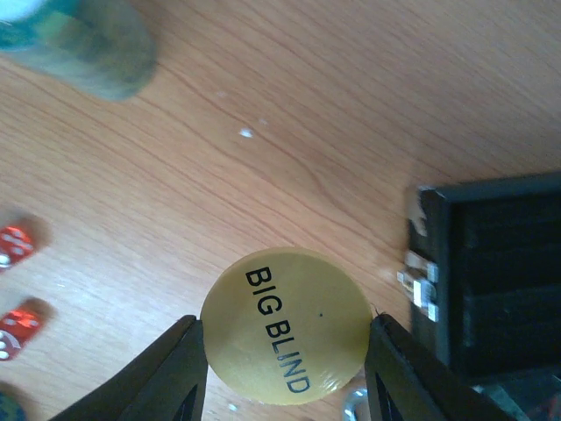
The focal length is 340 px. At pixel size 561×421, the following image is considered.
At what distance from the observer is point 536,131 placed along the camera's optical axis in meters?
0.17

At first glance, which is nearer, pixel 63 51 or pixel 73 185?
pixel 63 51

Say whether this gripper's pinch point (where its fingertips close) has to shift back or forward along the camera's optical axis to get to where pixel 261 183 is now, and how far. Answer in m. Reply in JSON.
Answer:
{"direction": "forward", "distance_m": 0.069}

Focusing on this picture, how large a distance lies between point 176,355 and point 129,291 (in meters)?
0.11

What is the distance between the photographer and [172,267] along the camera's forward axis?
16.7 cm

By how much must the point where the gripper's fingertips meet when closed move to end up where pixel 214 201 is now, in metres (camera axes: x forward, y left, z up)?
(0.068, 0.033, 0.038)

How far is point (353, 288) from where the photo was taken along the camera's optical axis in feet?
0.30

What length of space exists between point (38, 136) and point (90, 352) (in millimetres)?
106

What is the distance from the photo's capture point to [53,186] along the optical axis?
15.5cm

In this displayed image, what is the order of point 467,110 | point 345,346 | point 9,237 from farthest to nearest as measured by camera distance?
point 467,110 > point 9,237 > point 345,346

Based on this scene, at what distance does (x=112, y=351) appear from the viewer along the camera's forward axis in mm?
171

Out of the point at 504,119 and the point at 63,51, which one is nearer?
the point at 63,51

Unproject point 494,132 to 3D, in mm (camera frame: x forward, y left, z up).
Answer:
(171, -108, 39)

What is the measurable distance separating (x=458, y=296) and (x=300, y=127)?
0.10 m

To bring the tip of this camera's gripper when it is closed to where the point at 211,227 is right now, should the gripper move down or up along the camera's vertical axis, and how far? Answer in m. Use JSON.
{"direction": "up", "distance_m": 0.025}

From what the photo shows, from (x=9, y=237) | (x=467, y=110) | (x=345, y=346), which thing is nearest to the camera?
(x=345, y=346)

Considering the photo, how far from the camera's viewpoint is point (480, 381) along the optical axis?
0.17 m

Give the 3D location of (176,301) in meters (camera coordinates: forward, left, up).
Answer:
(0.170, 0.052, -0.045)

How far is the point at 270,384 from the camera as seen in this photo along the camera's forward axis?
0.09 metres

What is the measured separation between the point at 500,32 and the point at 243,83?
0.13 metres

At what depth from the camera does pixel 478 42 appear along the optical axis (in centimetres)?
16.3

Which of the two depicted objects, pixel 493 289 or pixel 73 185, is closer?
pixel 73 185

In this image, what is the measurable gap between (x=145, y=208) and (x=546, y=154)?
0.20 m

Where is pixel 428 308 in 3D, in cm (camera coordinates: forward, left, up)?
(15.5, -6.7, -4.4)

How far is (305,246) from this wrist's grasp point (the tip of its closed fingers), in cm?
7.9

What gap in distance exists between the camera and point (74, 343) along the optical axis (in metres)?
0.17

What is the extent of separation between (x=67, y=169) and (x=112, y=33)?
0.07 meters
